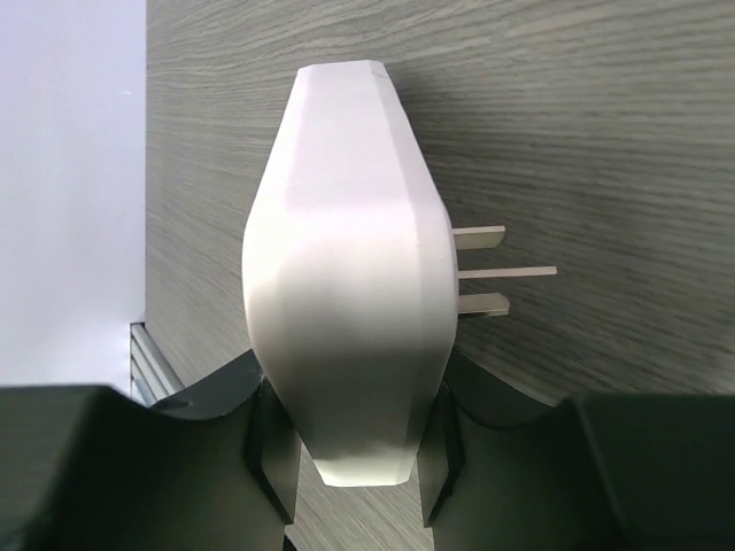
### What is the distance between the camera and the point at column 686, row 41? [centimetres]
About 9.7 cm.

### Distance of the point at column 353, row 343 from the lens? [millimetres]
About 70 mm.

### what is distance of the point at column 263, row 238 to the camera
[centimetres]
About 6.8 cm.

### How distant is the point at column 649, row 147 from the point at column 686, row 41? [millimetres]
About 22 mm.

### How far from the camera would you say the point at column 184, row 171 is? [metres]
About 0.368 m.

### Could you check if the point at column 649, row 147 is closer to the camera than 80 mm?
No.

